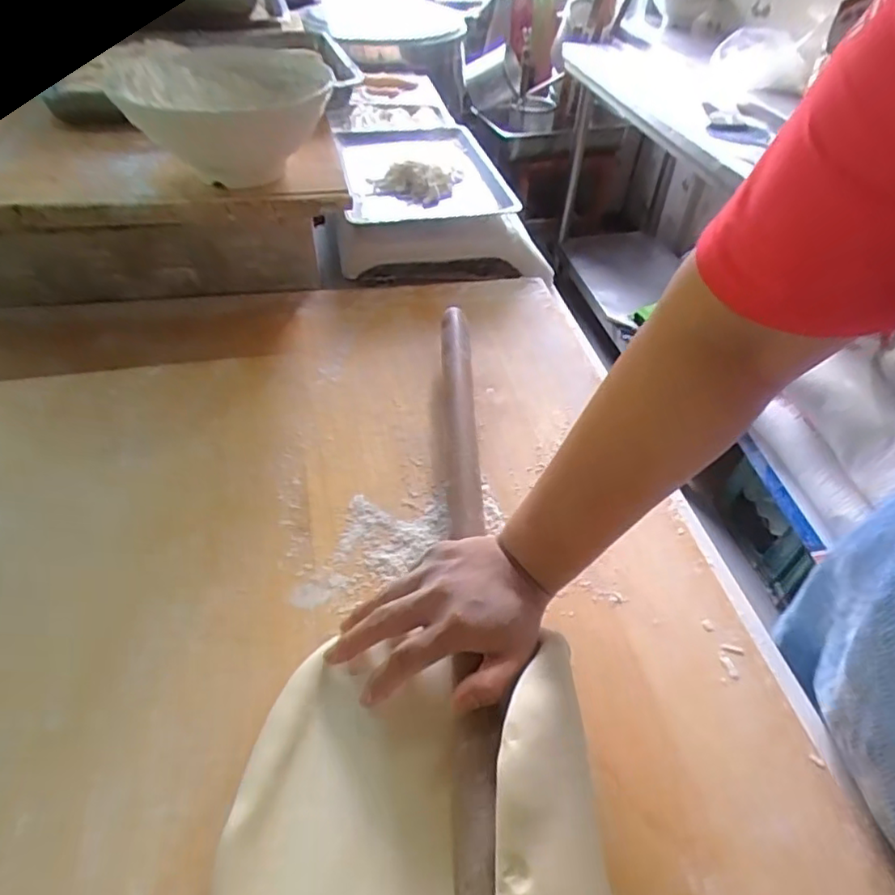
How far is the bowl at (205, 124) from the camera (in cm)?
57.2
